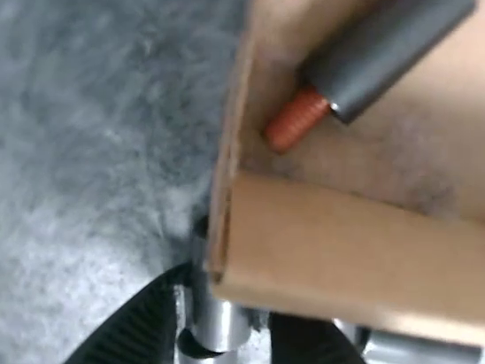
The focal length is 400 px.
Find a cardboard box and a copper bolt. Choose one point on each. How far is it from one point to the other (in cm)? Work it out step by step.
Cardboard box: pixel (368, 227), depth ~ 8.9 cm
Copper bolt: pixel (301, 112), depth ~ 9.1 cm
Offset in the image plane ~ 3.0 cm
Depth offset = 9.1 - 8.9 = 0.2 cm
Total distance = sqrt(offset in the image plane**2 + depth offset**2) = sqrt(3.0**2 + 0.2**2) = 3.0 cm
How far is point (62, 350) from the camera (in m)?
0.128
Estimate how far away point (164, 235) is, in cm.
11.5
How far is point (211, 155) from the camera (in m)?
0.107
